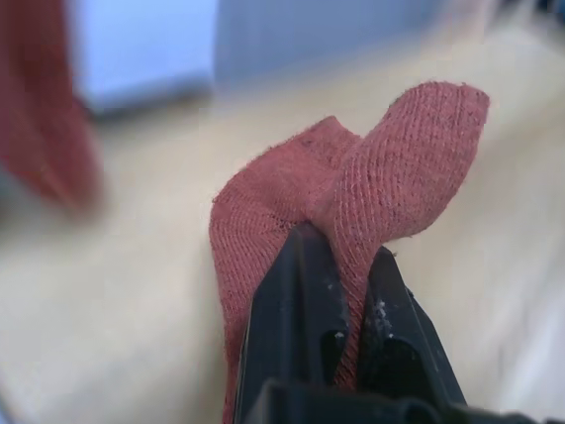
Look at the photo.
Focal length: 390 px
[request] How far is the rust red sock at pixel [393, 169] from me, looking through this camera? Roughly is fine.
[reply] 7 centimetres.
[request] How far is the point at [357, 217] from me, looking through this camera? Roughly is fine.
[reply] 7 centimetres.
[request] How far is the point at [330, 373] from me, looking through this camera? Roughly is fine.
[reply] 6 centimetres.
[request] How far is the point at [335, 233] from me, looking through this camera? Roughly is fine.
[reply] 7 centimetres.
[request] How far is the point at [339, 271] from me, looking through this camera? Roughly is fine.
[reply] 7 centimetres.
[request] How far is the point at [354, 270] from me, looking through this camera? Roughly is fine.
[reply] 7 centimetres.
